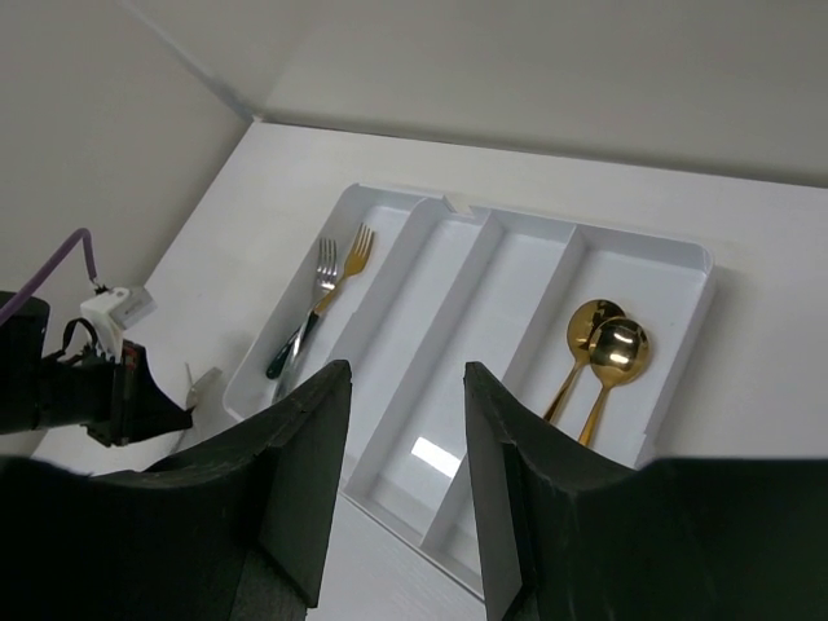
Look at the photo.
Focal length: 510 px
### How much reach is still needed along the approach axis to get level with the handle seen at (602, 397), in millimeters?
99

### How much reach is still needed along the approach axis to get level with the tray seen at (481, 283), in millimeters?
224

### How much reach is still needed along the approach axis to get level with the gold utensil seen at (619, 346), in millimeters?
121

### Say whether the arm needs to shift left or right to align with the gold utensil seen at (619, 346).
right

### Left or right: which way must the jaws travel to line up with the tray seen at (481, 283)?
right

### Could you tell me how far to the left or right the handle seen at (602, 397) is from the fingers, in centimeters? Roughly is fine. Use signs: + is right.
+13

